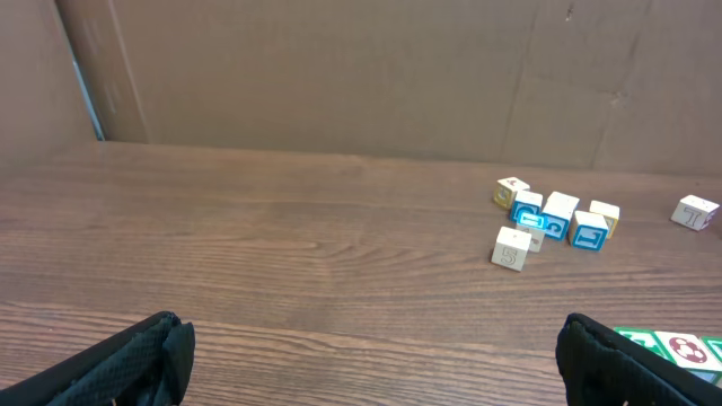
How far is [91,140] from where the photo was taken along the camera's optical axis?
0.68 meters

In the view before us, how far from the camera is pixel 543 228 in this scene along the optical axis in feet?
1.25

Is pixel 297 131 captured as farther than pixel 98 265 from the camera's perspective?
Yes

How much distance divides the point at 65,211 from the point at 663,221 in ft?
2.43

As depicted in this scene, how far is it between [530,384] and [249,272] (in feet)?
0.84

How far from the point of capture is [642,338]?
259mm

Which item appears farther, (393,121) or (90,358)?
(393,121)

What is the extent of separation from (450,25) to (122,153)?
560 millimetres

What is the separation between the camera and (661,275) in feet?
1.19

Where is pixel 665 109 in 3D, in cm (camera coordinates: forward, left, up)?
(53.7, -44.8, 13.9)

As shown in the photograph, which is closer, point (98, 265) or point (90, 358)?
point (90, 358)

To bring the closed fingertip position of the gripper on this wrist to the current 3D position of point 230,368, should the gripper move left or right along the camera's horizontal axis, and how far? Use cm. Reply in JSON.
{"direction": "left", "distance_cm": 9.5}

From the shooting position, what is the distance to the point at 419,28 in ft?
1.72

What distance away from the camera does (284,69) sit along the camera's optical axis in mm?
579

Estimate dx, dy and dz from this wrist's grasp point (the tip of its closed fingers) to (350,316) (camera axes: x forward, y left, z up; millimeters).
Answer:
(214, 10, -62)

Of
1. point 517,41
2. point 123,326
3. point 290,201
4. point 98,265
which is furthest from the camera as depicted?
point 517,41

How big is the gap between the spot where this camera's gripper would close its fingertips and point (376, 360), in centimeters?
19.6

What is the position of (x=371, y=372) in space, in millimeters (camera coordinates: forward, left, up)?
(264, -6, -122)

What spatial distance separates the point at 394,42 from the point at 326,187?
0.779 feet

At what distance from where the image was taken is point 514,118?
570mm

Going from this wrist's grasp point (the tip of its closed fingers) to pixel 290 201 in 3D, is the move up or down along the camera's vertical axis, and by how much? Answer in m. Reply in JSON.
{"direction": "up", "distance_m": 0.036}

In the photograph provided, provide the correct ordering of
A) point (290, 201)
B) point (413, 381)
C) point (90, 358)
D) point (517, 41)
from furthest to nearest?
point (517, 41) → point (290, 201) → point (413, 381) → point (90, 358)

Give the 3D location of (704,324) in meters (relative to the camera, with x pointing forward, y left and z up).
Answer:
(0.308, -0.290, -0.103)

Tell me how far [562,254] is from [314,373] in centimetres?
28.7

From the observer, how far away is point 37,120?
1.895 feet

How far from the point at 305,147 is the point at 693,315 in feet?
1.79

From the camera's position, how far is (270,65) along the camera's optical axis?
1.901ft
